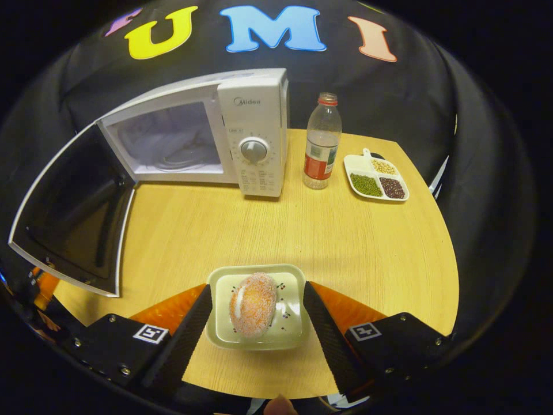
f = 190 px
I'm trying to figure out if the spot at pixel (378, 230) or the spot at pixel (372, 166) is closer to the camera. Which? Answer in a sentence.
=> Comparing the spot at pixel (378, 230) with the spot at pixel (372, 166), the nearer to the camera is the spot at pixel (378, 230).
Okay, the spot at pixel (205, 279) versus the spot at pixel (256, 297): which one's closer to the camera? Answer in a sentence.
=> The spot at pixel (205, 279) and the spot at pixel (256, 297) differ in depth, and the closer of them is the spot at pixel (256, 297).
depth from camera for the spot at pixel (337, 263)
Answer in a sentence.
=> The spot at pixel (337, 263) has a depth from the camera of 28.0 centimeters.
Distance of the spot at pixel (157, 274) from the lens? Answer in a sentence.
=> The spot at pixel (157, 274) appears at a camera distance of 25.8 centimeters.
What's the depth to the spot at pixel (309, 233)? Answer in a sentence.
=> The photo places the spot at pixel (309, 233) at a depth of 31.9 centimeters.
